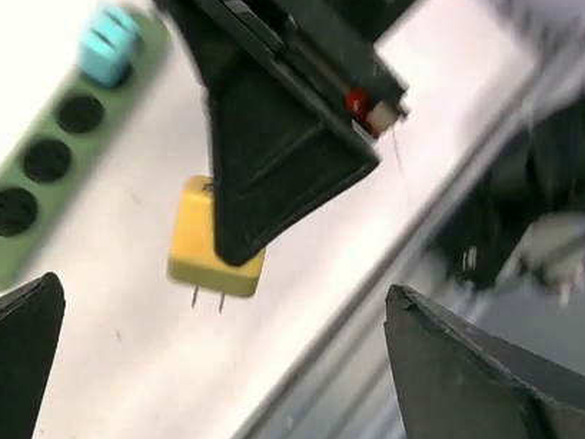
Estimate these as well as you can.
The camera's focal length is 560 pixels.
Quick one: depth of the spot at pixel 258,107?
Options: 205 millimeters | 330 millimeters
205 millimeters
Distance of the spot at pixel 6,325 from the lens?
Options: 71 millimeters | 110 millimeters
110 millimeters
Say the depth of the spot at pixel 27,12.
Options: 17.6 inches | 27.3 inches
17.6 inches
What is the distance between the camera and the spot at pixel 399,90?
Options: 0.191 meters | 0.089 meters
0.191 meters
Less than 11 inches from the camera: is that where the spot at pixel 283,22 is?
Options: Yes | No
Yes
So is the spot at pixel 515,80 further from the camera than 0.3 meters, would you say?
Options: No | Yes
Yes
